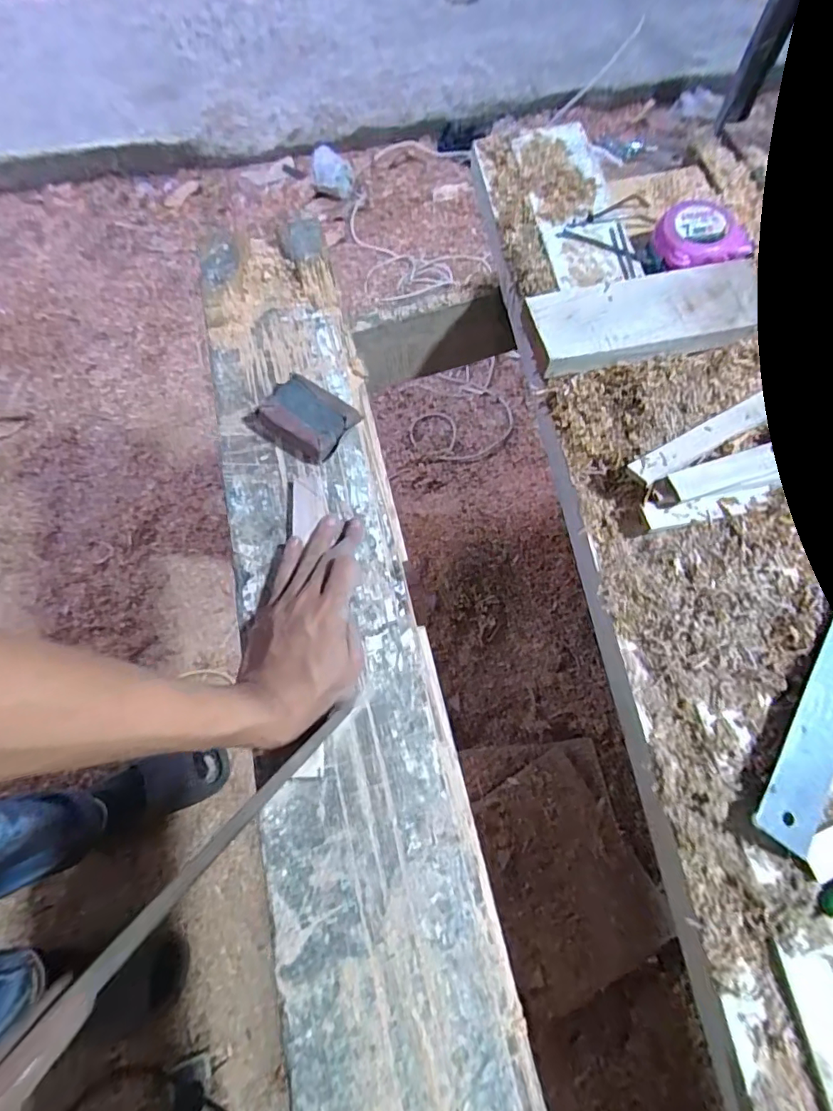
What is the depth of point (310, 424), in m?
0.432
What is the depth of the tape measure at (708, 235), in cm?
51.1
